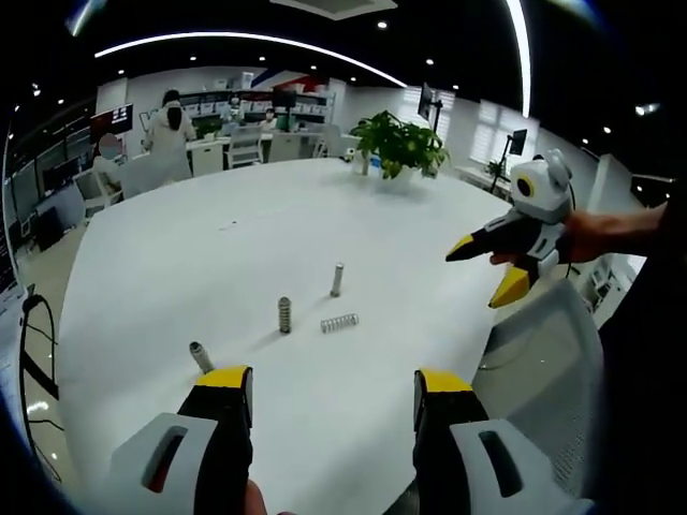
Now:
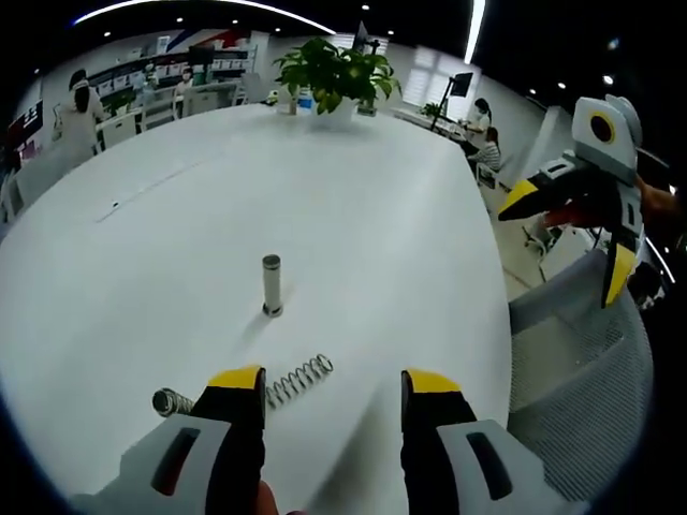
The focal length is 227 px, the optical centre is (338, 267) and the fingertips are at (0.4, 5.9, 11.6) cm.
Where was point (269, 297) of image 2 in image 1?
[335, 286]
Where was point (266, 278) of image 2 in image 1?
[337, 274]
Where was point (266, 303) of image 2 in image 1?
[332, 289]
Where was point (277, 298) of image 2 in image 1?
[338, 288]
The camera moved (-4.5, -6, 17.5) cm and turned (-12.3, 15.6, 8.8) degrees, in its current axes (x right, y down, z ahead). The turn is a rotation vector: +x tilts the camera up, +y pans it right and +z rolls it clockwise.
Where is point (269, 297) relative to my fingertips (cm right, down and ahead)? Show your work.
Match in image 1: (335, 286)
Lens distortion: small
Without the rotation = (335, 286) rotated by (12.3, -15.6, -8.8) degrees = (270, 242)
Disparity in y = 242 - 297 = -55 px
Pixels from centre = 242 - 267 = -25 px
Depth = (focal length × move down - pixels from centre × move ahead) / disparity = (227 × (-6) - (-25) × 17.5) / (-55) = (-1362 - (-437.5)) / (-55) = -924.5 / (-55) = 16.8 cm
Right of the camera = (x - centre x) × depth / focal length = (269 - 338) × 16.8 / 227 = -5.1 cm
Down from the camera = (y - centre y) × depth / focal length = (297 - 267) × 16.8 / 227 = 2.2 cm
From the fingertips = (right, down, depth) - fingertips = (-5.1, 2.2, 16.8) - (0.4, 5.9, 11.6) = (-5.5, -3.7, 5.2) cm
Between the fingers? no
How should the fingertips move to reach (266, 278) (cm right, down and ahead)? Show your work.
Match in image 1: (337, 274)
Lens distortion: small
Without the rotation = (337, 274) rotated by (12.3, -15.6, -8.8) degrees = (270, 229)
Disparity in y = 229 - 278 = -49 px
Pixels from centre = 229 - 267 = -38 px
Depth = (focal length × move down - pixels from centre × move ahead) / disparity = (227 × (-6) - (-38) × 17.5) / (-49) = (-1362 - (-665)) / (-49) = -697 / (-49) = 14.2 cm
Right of the camera = (x - centre x) × depth / focal length = (266 - 338) × 14.2 / 227 = -4.5 cm
Down from the camera = (y - centre y) × depth / focal length = (278 - 267) × 14.2 / 227 = 0.7 cm
From the fingertips = (right, down, depth) - fingertips = (-4.5, 0.7, 14.2) - (0.4, 5.9, 11.6) = (-4.9, -5.2, 2.6) cm
Between the fingers? no
